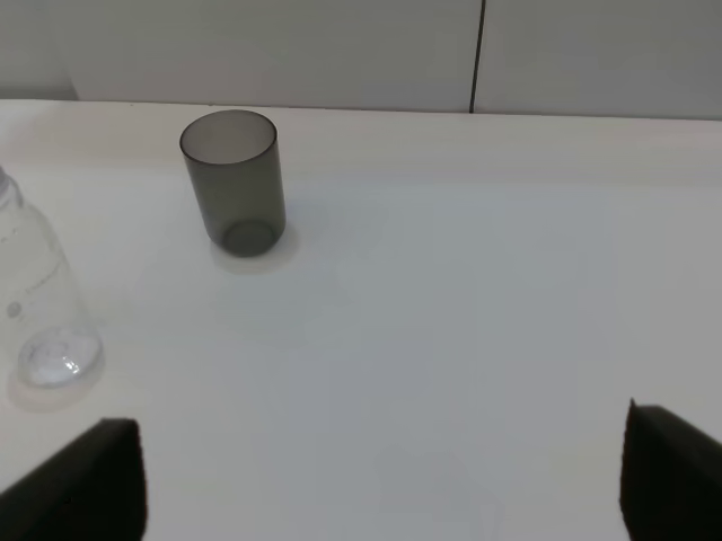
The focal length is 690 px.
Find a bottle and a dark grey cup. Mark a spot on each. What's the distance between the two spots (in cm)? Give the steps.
Bottle: pixel (41, 304), depth ≈ 40.4 cm
Dark grey cup: pixel (235, 180), depth ≈ 46.2 cm
Difference in the image plane ≈ 13.0 cm
Depth difference = 46.2 − 40.4 = 5.8 cm
Distance = √(difference in the image plane² + depth difference²) = √(13.0² + 5.8²) = 14.2 cm
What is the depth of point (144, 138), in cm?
62.4
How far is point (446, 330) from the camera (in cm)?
47.1
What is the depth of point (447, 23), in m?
0.589
